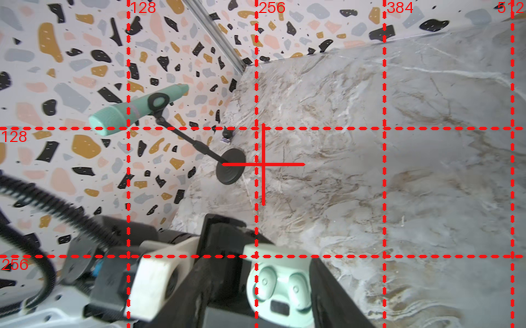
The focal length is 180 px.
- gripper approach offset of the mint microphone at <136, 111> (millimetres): 305
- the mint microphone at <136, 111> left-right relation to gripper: left
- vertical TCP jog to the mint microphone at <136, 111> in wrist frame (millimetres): 10 up
